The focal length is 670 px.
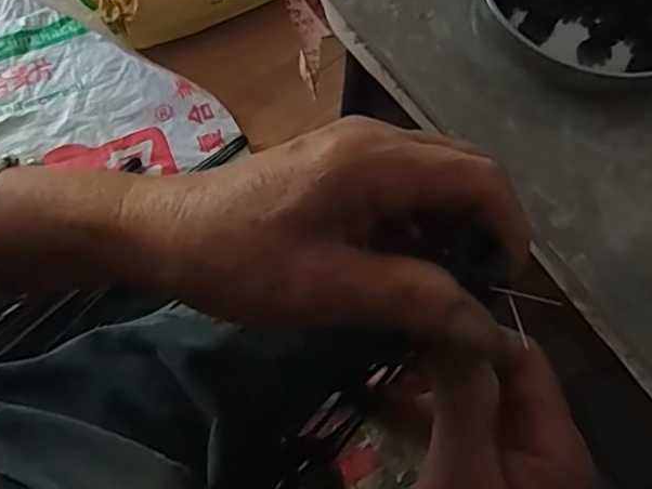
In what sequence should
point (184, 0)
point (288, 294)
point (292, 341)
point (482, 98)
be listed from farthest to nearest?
1. point (184, 0)
2. point (292, 341)
3. point (482, 98)
4. point (288, 294)

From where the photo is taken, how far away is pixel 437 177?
0.671 ft

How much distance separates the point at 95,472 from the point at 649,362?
31.2 cm

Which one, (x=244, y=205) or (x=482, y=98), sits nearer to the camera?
(x=244, y=205)

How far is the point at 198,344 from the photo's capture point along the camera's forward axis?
512mm

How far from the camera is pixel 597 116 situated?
381 mm

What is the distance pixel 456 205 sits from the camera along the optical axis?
210mm

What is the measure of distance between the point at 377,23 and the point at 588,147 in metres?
0.144

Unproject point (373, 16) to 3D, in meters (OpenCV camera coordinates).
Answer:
(0.029, -0.142, 0.404)

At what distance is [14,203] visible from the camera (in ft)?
0.760

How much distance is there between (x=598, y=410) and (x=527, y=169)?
806mm

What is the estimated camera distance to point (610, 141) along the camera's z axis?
1.238 feet

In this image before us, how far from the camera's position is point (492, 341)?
8.01 inches

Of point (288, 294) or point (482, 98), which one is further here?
point (482, 98)

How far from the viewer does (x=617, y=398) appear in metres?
1.050

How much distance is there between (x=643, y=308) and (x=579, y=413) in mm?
798

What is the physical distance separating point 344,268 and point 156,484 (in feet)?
0.923

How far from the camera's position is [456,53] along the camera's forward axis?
398 millimetres

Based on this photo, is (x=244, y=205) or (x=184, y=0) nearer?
(x=244, y=205)

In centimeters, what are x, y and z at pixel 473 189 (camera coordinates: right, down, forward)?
(4.6, -1.7, 20.7)

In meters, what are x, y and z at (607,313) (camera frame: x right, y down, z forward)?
(0.145, 0.035, 0.354)

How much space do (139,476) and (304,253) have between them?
280 mm

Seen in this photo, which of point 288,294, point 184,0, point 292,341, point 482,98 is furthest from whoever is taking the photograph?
point 184,0
